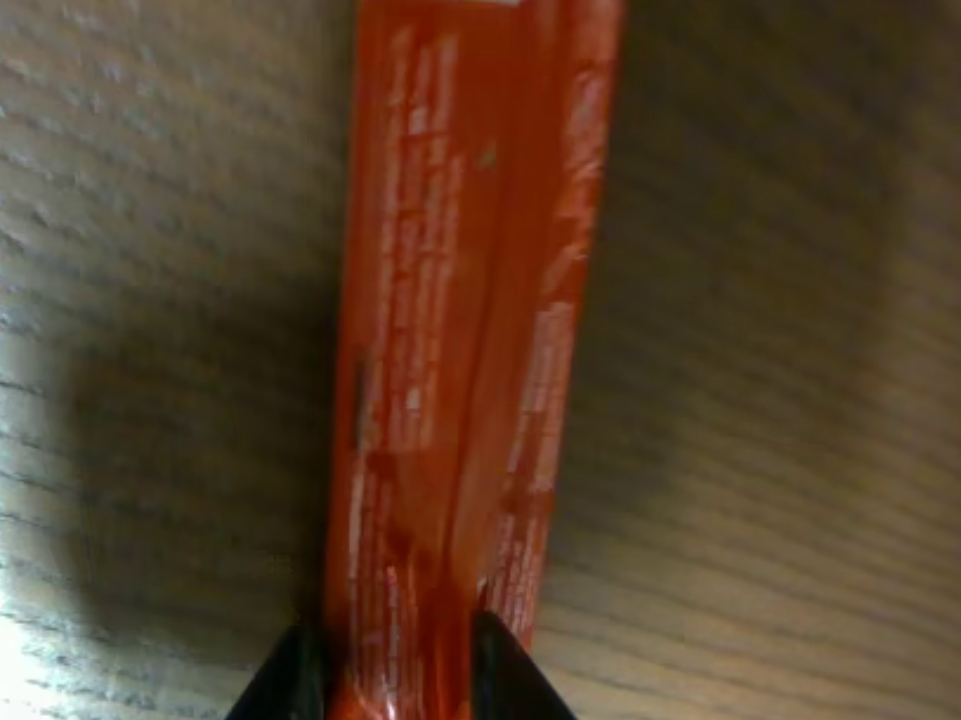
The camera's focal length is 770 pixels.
Along where the gripper points, the separation between its tips and the red stick packet at pixel (485, 55) is 1.1 cm.
Aiming the end effector at the red stick packet at pixel (485, 55) requires, in the camera image, a move up.
Lining my fingers up with the red stick packet at pixel (485, 55) takes a sideways move of 1.1 cm right.
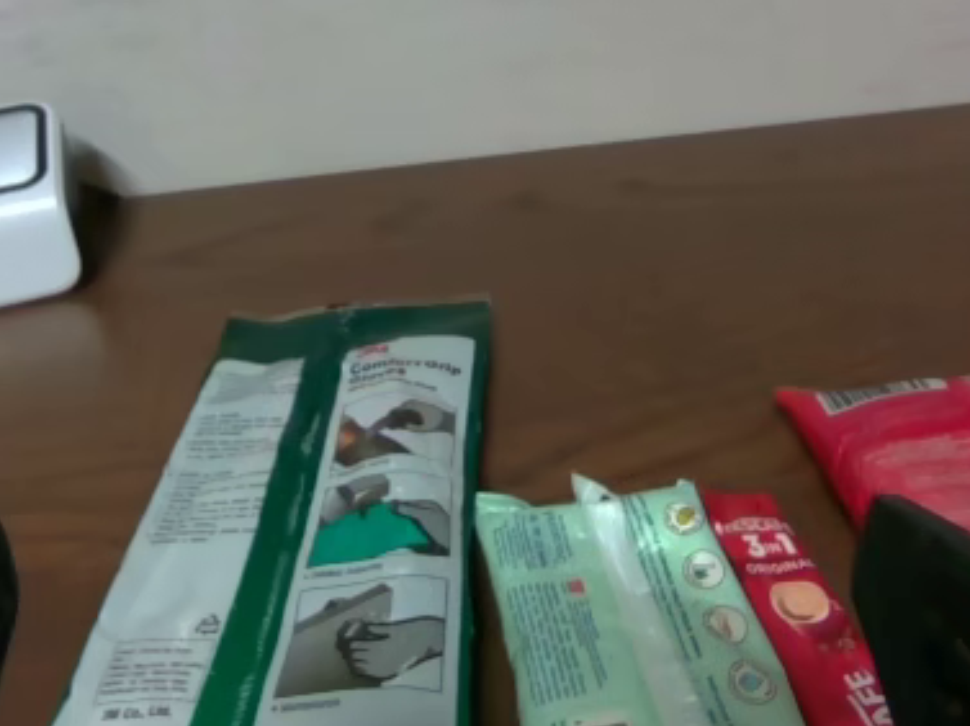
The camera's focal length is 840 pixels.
Along where the gripper points, the separation between its tips and the package at pixel (281, 629) is 12.3 cm.
Aiming the end effector at the package at pixel (281, 629) requires, in the camera image, a move down.
Lining my fingers up with the pale green packet at pixel (647, 665) takes a sideways move of 6.5 cm right.
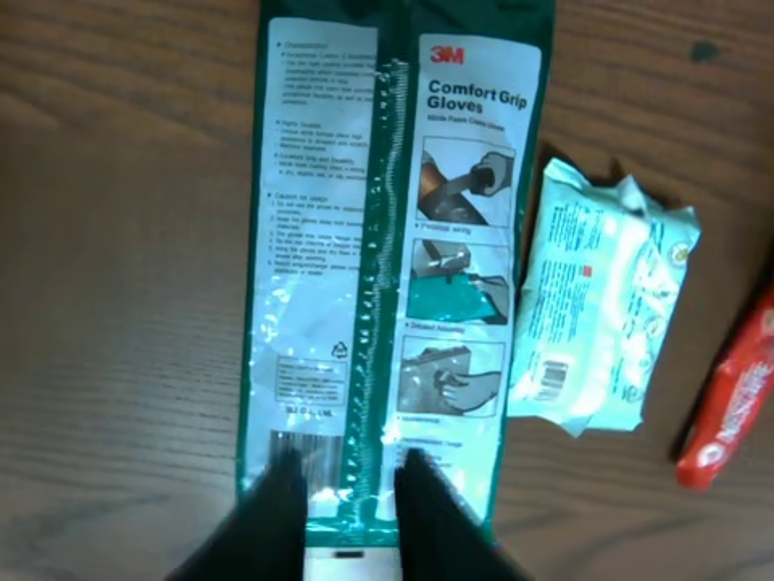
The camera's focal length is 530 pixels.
Along where the gripper points, the separation between its tips and the red stick packet at pixel (749, 372) is 16.4 cm.
Lining my fingers up with the red stick packet at pixel (749, 372) takes a sideways move of 22.0 cm right.
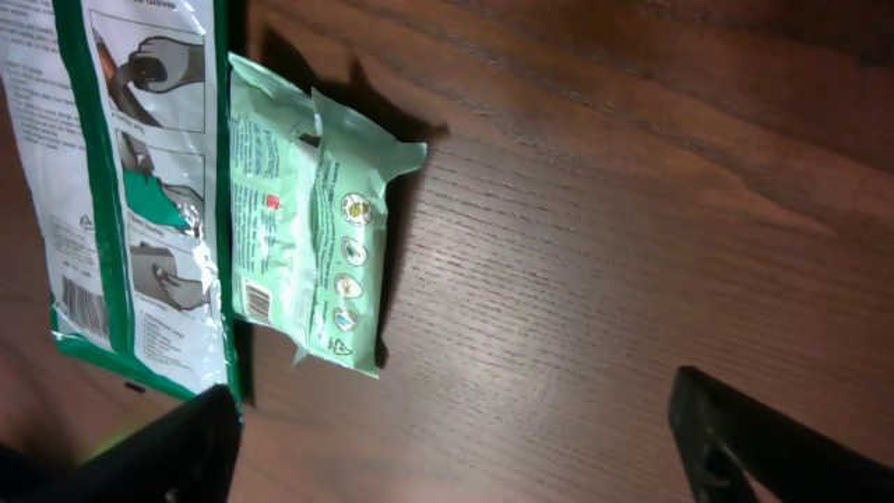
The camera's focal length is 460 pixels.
Along where the gripper points, the separation between its tips and the package at pixel (317, 159) is 8.7 cm.
Lining my fingers up with the package at pixel (317, 159) takes a sideways move of 4.5 cm left.
